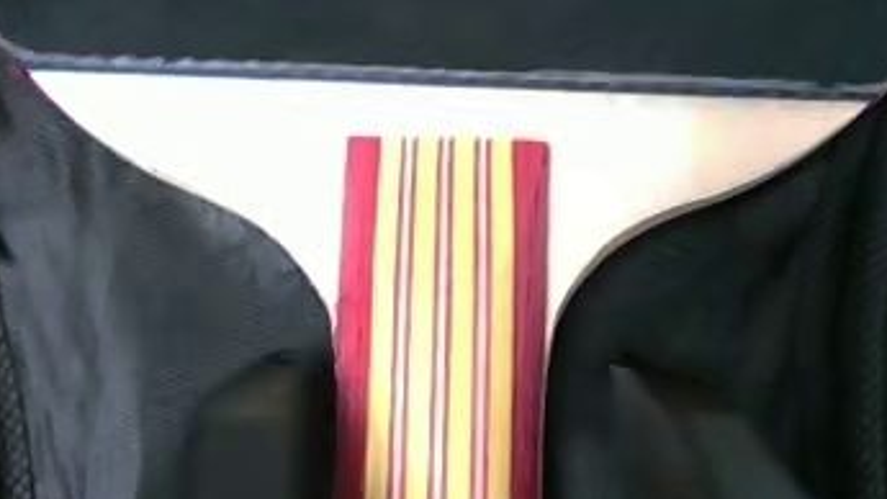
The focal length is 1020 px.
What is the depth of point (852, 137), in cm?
12.9
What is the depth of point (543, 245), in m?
0.122
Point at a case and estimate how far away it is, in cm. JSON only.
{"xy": [857, 327], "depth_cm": 12.8}
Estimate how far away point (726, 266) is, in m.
0.127
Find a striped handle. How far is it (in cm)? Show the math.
Position in the image: (446, 405)
Opposite edges: (341, 443), (534, 444)
Apparent size = √((534 − 341)² + (444 − 443)²) = 193 px
True size ≈ 2.2 cm
Depth = focal length × true size / apparent size = 1020 × 2.2 / 193 = 11.6 cm
